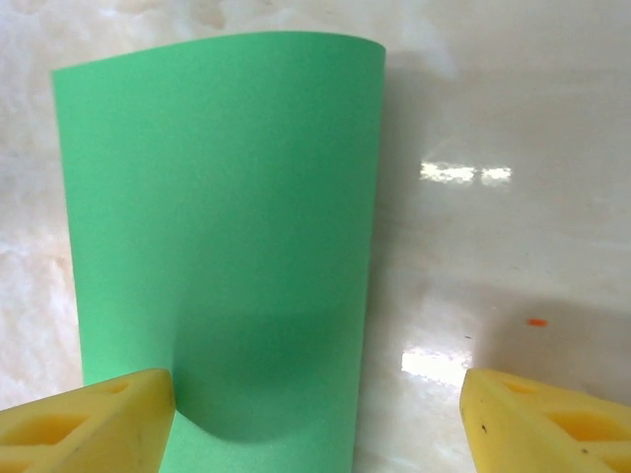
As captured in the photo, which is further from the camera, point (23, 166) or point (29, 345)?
point (29, 345)

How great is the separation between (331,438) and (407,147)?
0.254 ft

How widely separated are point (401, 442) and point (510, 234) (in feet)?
0.228

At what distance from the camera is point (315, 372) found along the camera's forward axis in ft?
0.299

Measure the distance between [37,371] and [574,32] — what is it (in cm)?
29.1

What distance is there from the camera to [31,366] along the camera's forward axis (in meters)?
0.233

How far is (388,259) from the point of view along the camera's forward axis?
0.342ft

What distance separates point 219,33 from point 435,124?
7.1 cm

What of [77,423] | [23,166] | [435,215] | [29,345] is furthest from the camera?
[29,345]

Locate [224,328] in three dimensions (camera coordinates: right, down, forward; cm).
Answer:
(-2.0, 2.0, 8.6)

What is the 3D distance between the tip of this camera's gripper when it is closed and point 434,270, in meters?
0.041

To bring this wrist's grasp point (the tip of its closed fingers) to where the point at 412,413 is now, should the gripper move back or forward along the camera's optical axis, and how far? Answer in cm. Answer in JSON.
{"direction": "forward", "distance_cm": 1.7}

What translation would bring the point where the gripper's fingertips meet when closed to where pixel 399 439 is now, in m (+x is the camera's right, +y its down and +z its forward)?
(0.024, 0.024, 0.021)

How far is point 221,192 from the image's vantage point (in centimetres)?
7.8

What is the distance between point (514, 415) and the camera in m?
0.070

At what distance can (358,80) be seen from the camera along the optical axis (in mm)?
77

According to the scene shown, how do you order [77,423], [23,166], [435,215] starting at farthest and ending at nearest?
[23,166] → [435,215] → [77,423]

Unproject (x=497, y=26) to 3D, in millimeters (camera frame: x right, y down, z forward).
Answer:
(38, -45, 81)

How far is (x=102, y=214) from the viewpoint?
0.305 ft

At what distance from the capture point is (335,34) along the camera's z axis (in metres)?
0.072

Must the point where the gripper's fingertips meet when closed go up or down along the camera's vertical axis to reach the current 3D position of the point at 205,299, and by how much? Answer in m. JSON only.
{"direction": "up", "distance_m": 0.022}

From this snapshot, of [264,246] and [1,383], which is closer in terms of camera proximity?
[264,246]

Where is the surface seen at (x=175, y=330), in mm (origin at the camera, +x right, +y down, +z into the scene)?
(-33, 21, 90)

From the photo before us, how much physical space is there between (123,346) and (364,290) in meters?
0.064

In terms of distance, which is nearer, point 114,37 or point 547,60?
point 547,60

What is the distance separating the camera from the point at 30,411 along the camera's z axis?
7.0 centimetres

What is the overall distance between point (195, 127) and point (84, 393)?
57 millimetres
